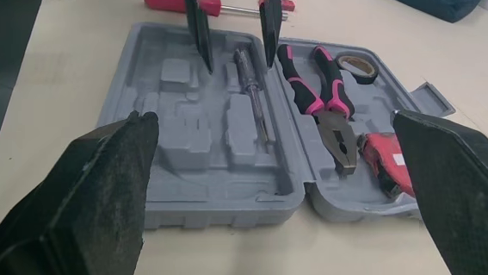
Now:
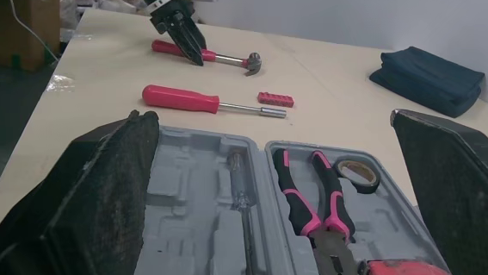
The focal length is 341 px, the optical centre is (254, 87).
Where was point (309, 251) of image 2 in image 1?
[313, 126]
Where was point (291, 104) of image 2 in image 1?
[292, 8]
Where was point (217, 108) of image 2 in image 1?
[219, 11]
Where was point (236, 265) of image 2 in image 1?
[249, 136]
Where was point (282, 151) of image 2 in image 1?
[285, 46]
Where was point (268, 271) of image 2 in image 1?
[278, 141]
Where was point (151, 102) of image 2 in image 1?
[154, 5]
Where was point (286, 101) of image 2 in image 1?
[287, 4]
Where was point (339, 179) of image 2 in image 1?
[340, 71]
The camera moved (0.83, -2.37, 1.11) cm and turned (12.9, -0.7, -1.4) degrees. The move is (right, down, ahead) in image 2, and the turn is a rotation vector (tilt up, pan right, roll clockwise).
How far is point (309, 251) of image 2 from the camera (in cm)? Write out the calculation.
Match in image 1: (313, 126)
Lens distortion: small
Corrected for the turn = (313, 126) rotated by (-12.9, 0.7, 1.4) degrees = (319, 209)
Disparity in y = 209 - 251 = -42 px
Pixels from centre = 209 - 87 = 122 px
Depth = (focal length · move down - pixels from centre · move ahead) / disparity = (341 · (-2.37) - 122 · 1.11) / (-42) = (-808.17 - 135.42) / (-42) = -943.59 / (-42) = 22.5 cm
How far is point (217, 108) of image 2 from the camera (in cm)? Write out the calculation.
Match in image 1: (219, 11)
Lens distortion: small
Corrected for the turn = (219, 11) rotated by (-12.9, 0.7, 1.4) degrees = (225, 88)
Disparity in y = 88 - 108 = -20 px
Pixels from centre = 88 - 87 = 1 px
Depth = (focal length · move down - pixels from centre · move ahead) / disparity = (341 · (-2.37) - 1 · 1.11) / (-20) = (-808.17 - 1.11) / (-20) = -809.28 / (-20) = 40.5 cm
